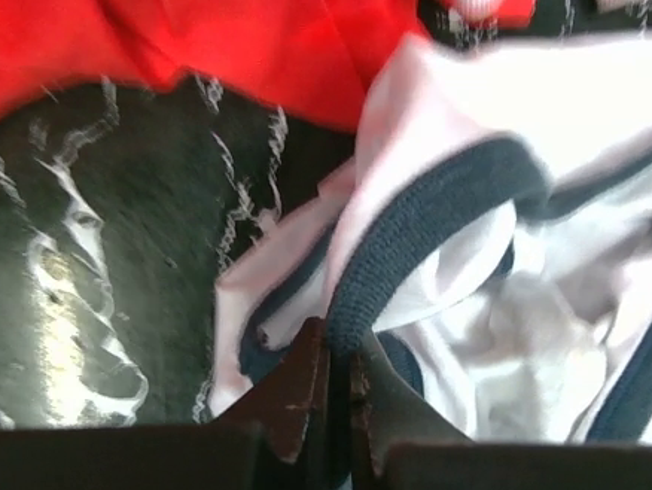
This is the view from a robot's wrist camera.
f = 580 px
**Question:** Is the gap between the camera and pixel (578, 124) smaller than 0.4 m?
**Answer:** yes

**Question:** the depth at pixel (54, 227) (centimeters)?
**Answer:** Its depth is about 21.1 cm.

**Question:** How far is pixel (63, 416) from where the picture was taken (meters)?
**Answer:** Looks like 0.213 m.

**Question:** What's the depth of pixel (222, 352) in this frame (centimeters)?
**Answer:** I'd say 21.8 cm.

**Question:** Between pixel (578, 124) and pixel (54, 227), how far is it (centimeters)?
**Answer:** They're about 19.3 cm apart.

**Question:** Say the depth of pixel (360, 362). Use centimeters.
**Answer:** Roughly 11.2 cm from the viewpoint.

